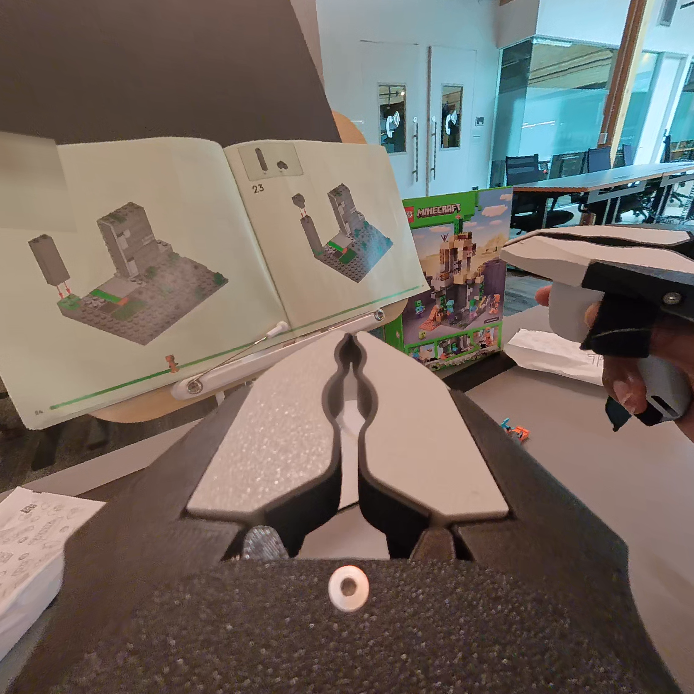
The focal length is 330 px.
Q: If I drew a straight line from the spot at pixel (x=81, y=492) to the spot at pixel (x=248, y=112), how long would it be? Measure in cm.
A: 45.6 centimeters
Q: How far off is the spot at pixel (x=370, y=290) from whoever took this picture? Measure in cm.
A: 35.4 centimeters
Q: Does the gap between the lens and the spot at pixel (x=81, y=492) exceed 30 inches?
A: nope
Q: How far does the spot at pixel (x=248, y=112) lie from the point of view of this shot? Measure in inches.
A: 12.3 inches
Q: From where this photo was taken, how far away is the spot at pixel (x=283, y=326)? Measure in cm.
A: 30.5 centimeters
